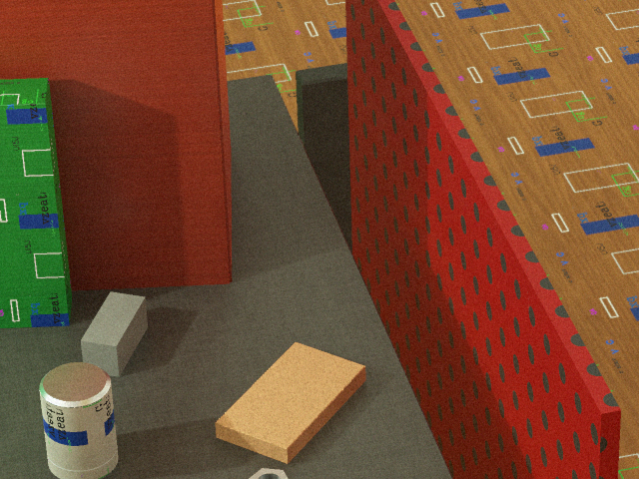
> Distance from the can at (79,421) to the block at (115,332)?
Straight line: 0.7 ft.
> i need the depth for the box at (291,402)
Close to 9.0 ft.
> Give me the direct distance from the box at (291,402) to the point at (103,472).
0.7 ft
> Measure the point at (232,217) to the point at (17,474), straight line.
Roughly 1.7 ft in a straight line.
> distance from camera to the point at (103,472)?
It's roughly 8.8 ft from the lens.
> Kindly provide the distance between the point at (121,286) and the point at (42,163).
Straight line: 0.8 ft.
